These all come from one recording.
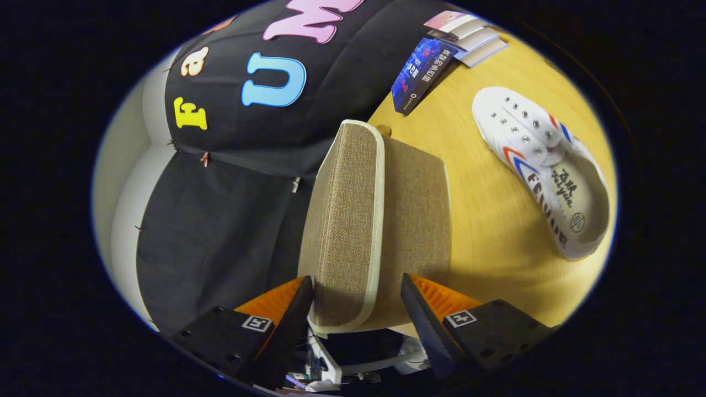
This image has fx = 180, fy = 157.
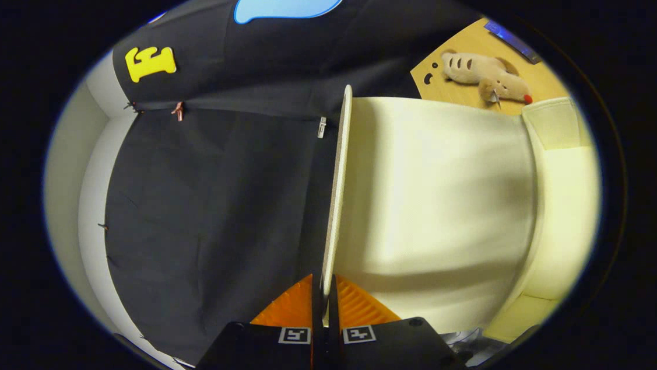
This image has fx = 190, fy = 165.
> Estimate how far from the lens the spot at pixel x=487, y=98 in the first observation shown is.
14.2 cm.
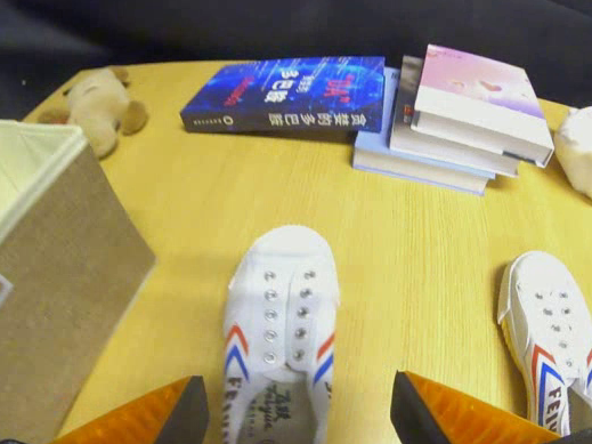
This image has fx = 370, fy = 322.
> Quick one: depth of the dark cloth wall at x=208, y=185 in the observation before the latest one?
64.5 cm.
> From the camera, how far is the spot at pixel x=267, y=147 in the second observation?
75.4 cm.
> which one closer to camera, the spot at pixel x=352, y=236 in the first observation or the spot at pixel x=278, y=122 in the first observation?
The spot at pixel x=352, y=236 in the first observation.
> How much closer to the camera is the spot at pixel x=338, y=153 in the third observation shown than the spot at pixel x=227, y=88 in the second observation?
18.2 cm.
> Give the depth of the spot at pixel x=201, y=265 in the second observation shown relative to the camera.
54.9 cm.
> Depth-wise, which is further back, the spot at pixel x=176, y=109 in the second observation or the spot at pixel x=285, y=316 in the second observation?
The spot at pixel x=176, y=109 in the second observation.
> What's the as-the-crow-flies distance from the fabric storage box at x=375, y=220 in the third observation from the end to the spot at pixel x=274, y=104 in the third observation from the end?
86.5 cm.
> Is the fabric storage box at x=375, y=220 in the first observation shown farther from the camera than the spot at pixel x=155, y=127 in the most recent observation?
No.
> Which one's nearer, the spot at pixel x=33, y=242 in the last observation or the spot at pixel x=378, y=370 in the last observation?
The spot at pixel x=33, y=242 in the last observation.
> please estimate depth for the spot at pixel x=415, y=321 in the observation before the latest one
5.7 cm.
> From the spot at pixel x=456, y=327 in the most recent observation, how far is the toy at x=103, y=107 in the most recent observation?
55.7 cm.
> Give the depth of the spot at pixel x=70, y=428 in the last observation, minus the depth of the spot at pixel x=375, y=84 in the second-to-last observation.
-45.4 cm.
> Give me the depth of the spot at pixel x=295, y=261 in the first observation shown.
93.1 cm.
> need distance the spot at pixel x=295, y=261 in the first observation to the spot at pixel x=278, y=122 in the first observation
86.6 cm.
